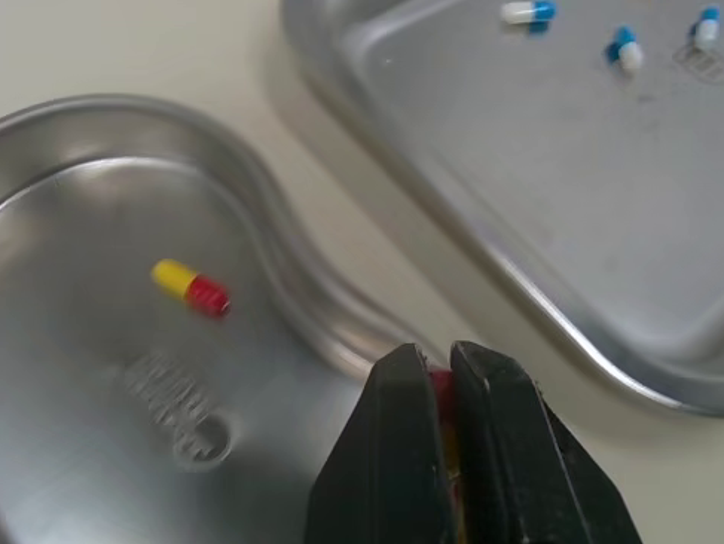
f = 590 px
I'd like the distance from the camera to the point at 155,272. It's 16.7 centimeters away.
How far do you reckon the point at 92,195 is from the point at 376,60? Somewhere around 11.0 centimeters.
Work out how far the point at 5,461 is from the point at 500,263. It's about 13.2 centimeters.
